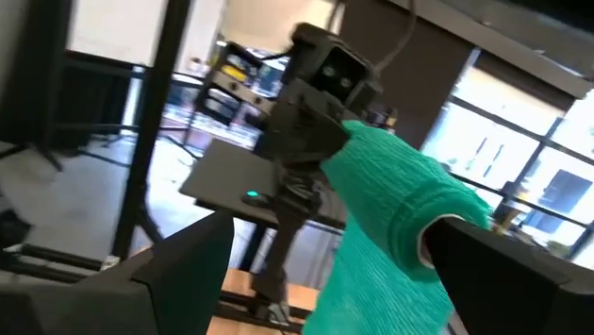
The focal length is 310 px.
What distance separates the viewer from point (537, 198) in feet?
11.78

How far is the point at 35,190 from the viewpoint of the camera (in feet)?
6.45

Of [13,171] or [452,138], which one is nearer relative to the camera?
[13,171]

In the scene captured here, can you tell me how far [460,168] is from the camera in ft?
11.60

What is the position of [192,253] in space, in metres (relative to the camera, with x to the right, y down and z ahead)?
(-0.026, 0.021, 0.076)

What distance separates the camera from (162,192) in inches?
101.16

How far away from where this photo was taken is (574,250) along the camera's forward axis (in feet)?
12.02

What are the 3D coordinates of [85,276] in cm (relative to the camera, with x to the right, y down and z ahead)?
(-49.3, 25.5, 71.0)

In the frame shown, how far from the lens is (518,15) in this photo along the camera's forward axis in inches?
115.16

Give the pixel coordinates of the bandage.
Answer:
[372, 273]

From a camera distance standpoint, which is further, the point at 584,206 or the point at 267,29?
the point at 584,206

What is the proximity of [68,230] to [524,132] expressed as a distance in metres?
4.30

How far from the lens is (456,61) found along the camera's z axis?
10.176ft

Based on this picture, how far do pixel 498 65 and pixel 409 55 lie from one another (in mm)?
972

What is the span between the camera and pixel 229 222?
0.10 metres

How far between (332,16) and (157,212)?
7.841 ft

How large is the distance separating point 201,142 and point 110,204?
1.34m

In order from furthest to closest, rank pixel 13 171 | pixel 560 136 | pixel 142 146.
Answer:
pixel 560 136 → pixel 13 171 → pixel 142 146
